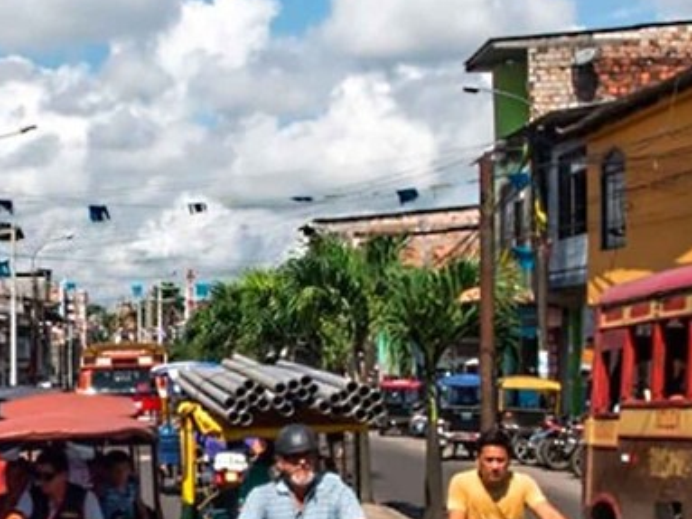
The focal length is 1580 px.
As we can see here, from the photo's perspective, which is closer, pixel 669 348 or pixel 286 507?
pixel 286 507

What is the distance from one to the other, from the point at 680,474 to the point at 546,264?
28.2 meters

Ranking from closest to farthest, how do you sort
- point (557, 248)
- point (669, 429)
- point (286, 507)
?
point (286, 507)
point (669, 429)
point (557, 248)

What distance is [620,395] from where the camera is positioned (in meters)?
14.5

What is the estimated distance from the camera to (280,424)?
12579 mm

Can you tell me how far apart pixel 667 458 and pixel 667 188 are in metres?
20.8

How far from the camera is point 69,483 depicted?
1050cm

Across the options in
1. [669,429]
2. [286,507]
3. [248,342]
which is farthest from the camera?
[248,342]

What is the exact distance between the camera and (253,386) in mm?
12452

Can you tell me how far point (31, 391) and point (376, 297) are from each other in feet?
35.6

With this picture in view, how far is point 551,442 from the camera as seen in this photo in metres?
31.8

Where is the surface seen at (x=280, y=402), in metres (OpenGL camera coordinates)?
(-0.51, -1.12, -12.37)

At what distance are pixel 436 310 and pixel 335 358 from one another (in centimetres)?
1372

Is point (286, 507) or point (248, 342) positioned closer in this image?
point (286, 507)

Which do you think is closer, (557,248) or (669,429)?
(669,429)

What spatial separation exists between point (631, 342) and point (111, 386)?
812 inches

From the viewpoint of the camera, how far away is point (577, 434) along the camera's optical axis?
32094 millimetres

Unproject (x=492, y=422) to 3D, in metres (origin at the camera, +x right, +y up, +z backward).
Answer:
(1.60, -1.80, -17.79)

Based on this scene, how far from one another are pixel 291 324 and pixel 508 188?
31.9ft

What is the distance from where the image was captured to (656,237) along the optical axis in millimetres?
34149

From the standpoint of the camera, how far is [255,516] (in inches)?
285

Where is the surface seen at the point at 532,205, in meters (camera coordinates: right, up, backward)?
(4.75, 1.39, -41.94)

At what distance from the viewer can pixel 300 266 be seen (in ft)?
107
